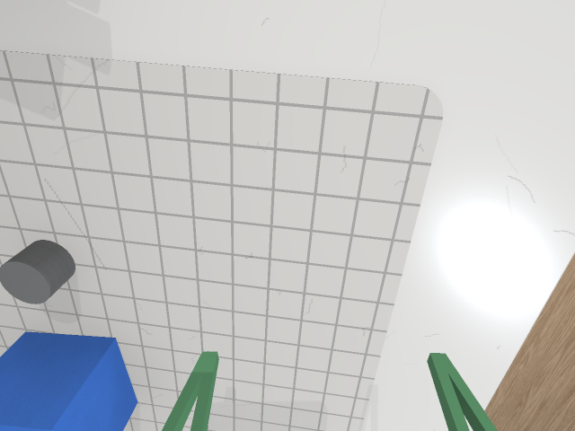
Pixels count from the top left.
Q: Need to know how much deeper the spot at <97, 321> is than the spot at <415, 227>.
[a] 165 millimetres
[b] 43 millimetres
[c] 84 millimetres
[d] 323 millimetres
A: b
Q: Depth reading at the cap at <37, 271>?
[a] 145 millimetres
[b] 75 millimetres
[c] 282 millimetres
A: a
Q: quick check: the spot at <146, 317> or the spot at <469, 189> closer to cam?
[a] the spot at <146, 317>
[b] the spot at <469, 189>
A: b
